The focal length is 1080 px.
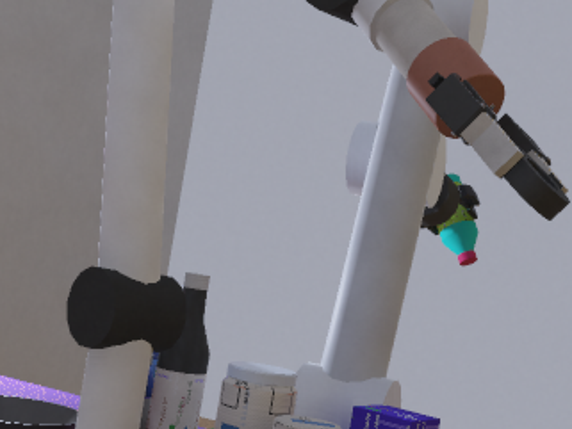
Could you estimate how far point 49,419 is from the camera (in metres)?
1.384

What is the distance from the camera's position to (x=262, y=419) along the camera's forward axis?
1.168 m

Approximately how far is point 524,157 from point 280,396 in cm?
49.9

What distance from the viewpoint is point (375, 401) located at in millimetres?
1265

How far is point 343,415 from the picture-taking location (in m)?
1.268

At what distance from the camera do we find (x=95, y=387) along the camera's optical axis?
3.528 feet

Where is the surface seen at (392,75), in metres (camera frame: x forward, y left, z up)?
(1.412, -0.138, 0.180)

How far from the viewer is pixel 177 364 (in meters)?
1.279

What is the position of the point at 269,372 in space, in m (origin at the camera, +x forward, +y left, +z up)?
(1.174, 0.018, -0.172)

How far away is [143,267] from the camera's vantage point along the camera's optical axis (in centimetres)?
108.5

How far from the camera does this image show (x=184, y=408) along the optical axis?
1.280 metres

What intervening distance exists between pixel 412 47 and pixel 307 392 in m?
0.549

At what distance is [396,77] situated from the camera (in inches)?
55.17

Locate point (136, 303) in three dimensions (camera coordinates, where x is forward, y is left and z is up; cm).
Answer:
(106.4, 14.4, -8.7)
